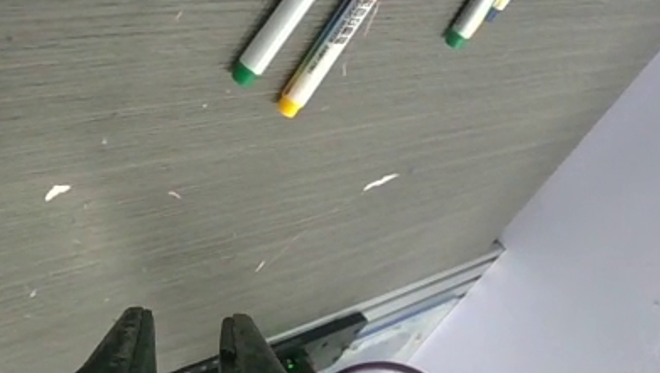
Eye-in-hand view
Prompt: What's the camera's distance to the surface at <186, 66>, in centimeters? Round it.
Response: 27 cm

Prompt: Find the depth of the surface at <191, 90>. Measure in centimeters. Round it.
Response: 28 cm

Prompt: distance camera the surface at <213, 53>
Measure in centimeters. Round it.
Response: 27 cm

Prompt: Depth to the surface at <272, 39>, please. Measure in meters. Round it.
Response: 0.28 m

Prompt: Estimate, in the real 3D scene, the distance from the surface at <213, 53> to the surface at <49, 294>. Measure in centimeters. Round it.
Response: 13 cm

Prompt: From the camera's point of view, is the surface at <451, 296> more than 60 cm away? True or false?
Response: true

